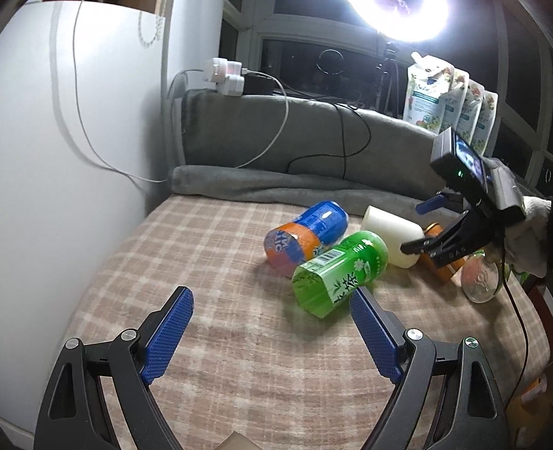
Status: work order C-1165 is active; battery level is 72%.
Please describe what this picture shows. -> The picture shows several colourful cup-like containers lying on their sides between two dark gripper fingers, with a gloved hand holding a black device at the right and a bright light above.
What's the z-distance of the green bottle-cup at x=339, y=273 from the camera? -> 21.0 cm
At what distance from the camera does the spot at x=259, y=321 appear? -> 21.0 cm
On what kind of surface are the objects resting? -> The objects are resting on a surface with a pale checked pattern.
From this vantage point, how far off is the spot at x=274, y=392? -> 15.1 cm
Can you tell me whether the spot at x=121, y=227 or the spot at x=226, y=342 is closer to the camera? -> The spot at x=226, y=342
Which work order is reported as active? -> Work order C-1165.
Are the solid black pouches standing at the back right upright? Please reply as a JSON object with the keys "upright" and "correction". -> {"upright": true, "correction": "The pouches at the back right are mainly white with printing, not solid black."}
